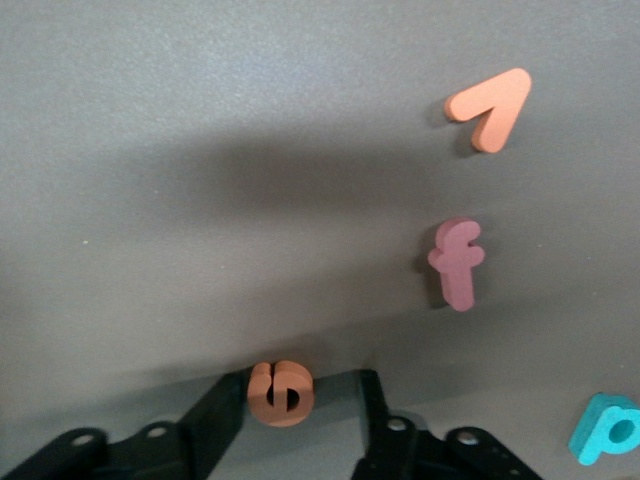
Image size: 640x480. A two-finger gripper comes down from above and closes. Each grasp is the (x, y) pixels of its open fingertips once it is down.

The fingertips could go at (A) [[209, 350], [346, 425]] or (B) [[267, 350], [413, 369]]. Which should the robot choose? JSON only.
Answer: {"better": "A", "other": "slips"}

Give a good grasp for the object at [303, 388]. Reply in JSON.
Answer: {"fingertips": [[218, 390], [340, 392]]}

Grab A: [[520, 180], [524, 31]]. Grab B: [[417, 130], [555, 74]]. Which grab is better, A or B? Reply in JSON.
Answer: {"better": "B", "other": "slips"}

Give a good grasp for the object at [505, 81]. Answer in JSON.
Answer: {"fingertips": [[488, 184], [489, 35]]}

